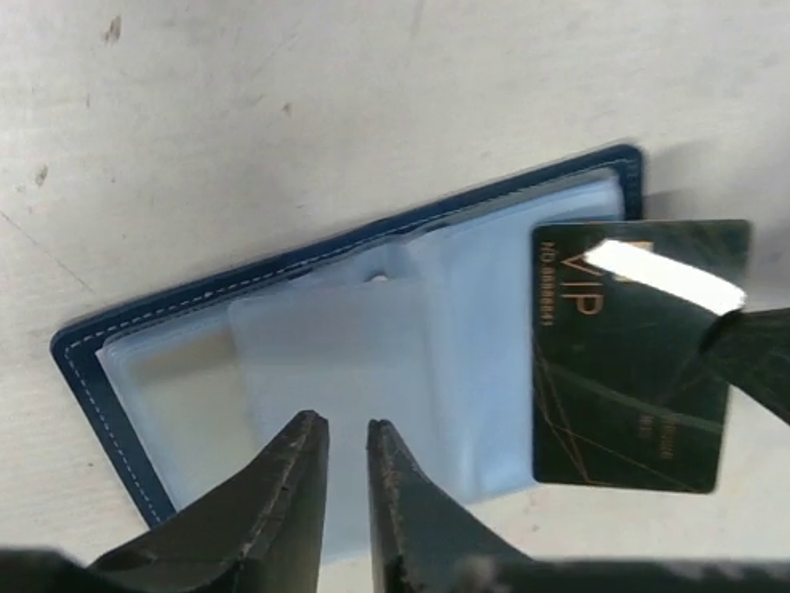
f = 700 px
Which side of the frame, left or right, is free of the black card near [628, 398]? Left
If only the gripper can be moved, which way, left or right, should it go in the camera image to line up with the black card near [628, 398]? Right
